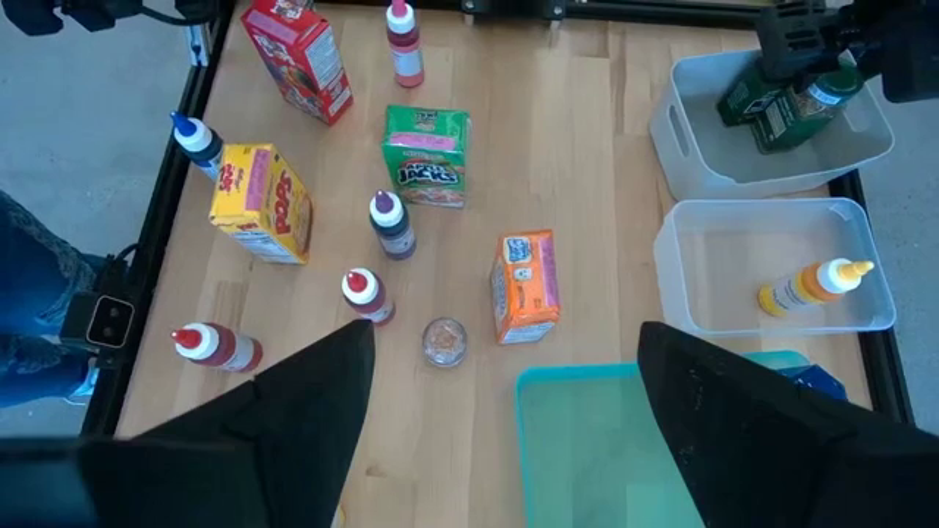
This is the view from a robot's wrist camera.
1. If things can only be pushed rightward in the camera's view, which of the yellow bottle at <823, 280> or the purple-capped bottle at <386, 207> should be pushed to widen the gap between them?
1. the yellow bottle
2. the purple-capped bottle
1
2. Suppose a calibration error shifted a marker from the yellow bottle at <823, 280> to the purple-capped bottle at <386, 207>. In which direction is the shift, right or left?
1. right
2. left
2
